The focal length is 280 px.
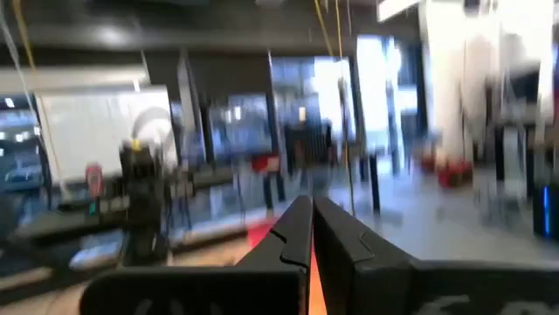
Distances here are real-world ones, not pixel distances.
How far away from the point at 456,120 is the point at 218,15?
3.48m

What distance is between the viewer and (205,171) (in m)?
1.20

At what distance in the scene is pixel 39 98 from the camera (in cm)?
255.8

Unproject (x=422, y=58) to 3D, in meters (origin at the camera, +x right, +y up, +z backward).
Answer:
(2.050, 1.486, -4.198)

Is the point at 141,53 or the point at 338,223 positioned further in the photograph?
the point at 141,53

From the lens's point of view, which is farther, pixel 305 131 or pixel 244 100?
pixel 244 100

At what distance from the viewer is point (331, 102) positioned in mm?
3865

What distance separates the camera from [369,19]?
396.4 centimetres

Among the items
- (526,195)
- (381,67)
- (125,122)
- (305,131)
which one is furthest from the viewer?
(381,67)

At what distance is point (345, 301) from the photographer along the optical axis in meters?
0.06

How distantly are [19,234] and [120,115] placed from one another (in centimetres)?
215.9

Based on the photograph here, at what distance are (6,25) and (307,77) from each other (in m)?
3.03

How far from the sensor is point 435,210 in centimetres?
329.6

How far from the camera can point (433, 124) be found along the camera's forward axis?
414.6 centimetres

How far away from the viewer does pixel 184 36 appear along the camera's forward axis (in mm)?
3151

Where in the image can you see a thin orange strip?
[314,274]

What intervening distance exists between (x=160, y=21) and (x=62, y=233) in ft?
9.25

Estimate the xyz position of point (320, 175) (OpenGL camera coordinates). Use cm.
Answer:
(48.4, -23.8, -389.2)
